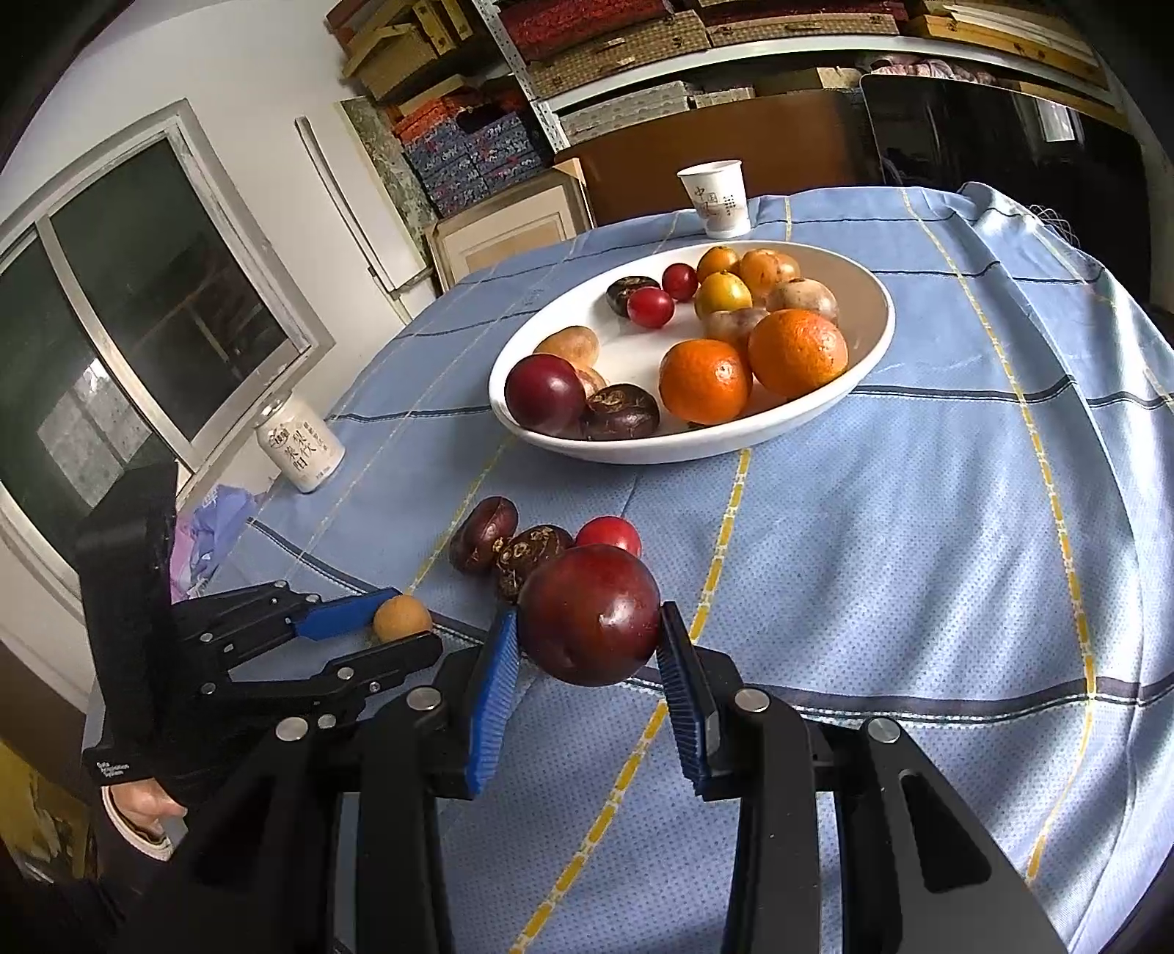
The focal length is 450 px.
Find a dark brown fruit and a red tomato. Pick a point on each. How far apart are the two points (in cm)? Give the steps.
Dark brown fruit: at (588, 607), depth ≈ 10.8 cm
Red tomato: at (679, 279), depth ≈ 31.1 cm
Offset across the image ≈ 20.5 cm
Depth offset = 31.1 - 10.8 = 20.3 cm
Distance = √(offset across the image² + depth offset²) = √(20.5² + 20.3²) = 28.9 cm
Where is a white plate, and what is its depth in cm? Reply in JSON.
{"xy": [629, 349], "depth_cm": 30.5}
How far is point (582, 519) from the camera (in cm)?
22.3
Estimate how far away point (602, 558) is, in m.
0.117
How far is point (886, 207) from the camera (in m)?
0.362
